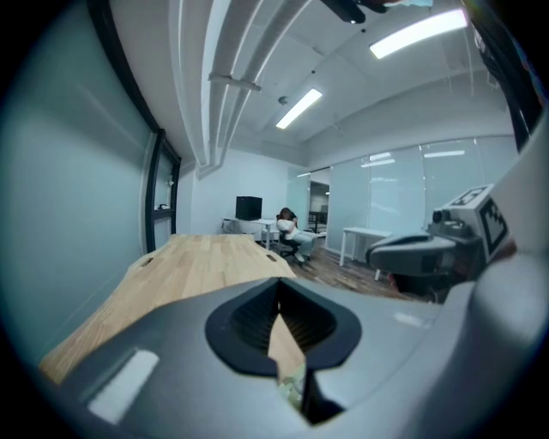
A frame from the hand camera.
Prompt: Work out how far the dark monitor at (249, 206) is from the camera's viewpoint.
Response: 265.8 centimetres

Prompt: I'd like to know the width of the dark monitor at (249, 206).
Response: 54.7 centimetres

